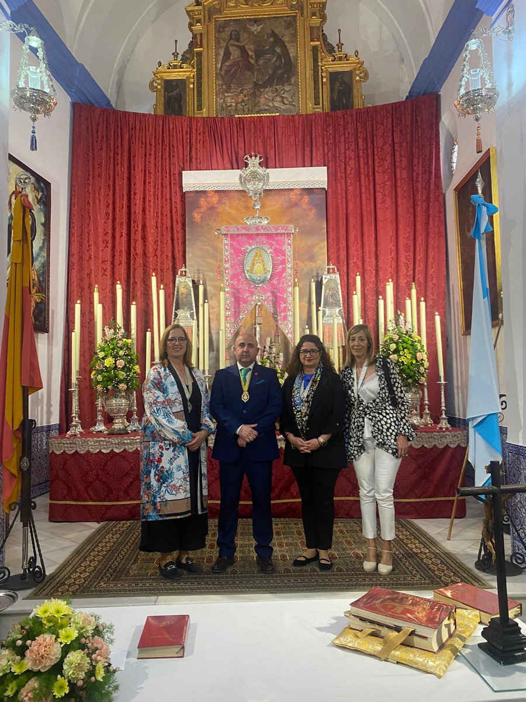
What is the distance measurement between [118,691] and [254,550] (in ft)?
9.42

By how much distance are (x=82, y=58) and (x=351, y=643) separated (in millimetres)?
7654

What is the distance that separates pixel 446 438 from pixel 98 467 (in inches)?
128

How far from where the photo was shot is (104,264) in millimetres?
6746

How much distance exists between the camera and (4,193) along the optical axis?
3559 millimetres

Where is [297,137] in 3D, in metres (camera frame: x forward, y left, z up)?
(7.04, -0.46, 2.89)

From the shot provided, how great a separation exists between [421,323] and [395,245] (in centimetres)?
143

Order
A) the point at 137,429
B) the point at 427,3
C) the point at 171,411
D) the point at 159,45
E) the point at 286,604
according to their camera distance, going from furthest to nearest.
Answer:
the point at 159,45 → the point at 427,3 → the point at 137,429 → the point at 171,411 → the point at 286,604

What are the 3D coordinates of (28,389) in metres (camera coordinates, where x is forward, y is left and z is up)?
(3.59, 1.62, -0.27)

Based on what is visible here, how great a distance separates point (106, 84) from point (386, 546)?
726 cm

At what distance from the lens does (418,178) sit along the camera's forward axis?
6730mm

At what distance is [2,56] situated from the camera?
3615 mm

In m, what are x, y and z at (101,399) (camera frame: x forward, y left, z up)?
(5.34, 1.66, -0.50)

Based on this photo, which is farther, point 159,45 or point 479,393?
point 159,45

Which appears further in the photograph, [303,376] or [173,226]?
[173,226]

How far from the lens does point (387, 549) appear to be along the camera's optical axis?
356 centimetres

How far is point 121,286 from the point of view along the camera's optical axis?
6723mm

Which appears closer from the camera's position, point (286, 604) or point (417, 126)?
point (286, 604)

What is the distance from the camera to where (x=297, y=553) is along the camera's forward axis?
3.94 meters

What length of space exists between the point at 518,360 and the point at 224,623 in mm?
2994

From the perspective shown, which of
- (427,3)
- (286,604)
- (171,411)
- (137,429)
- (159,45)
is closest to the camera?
(286,604)

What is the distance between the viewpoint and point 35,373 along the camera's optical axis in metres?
3.54

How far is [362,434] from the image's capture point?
354 cm
